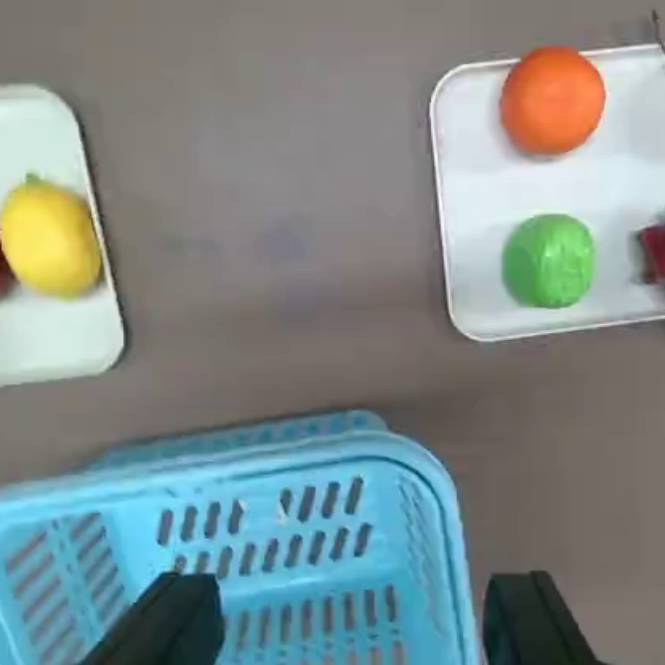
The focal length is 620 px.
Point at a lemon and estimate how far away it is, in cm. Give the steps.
Pixel: (50, 239)
Edge pixels: (31, 176), (65, 299)
Span in the image = √((65 - 31)² + (299 - 176)²) = 128 px
True span ≈ 9.0 cm
Distance = focal length · true span / span in the image = 620 · 9.0 / 128 = 43.6 cm
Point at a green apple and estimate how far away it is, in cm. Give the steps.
Pixel: (548, 261)
Edge pixels: (548, 213), (548, 308)
Span in the image = 308 - 213 = 95 px
True span ≈ 7.2 cm
Distance = focal length · true span / span in the image = 620 · 7.2 / 95 = 47.0 cm
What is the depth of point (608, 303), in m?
0.54
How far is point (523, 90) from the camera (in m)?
0.43
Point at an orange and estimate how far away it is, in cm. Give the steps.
Pixel: (553, 100)
Edge pixels: (499, 101), (604, 101)
Span in the image = 604 - 499 = 105 px
True span ≈ 7.4 cm
Distance = focal length · true span / span in the image = 620 · 7.4 / 105 = 43.7 cm
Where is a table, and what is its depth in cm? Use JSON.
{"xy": [282, 343], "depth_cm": 52.8}
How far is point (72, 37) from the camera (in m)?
0.45
